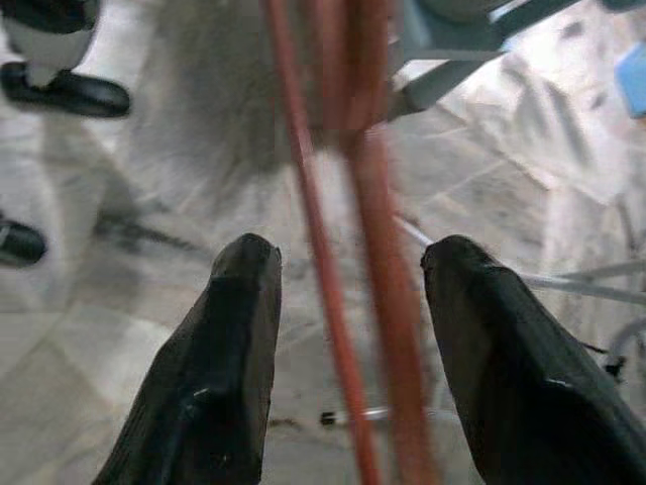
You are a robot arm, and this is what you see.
Taking point x=43, y=290 as the reference, point x=194, y=266 is farther away by 113 mm.
In this image, the depth of point x=163, y=356 is roughly 62 mm.
Out of point x=111, y=199 and point x=264, y=135, the one further from the camera is point x=264, y=135.
Between point x=111, y=199 and point x=55, y=229, the distance is 101 mm.
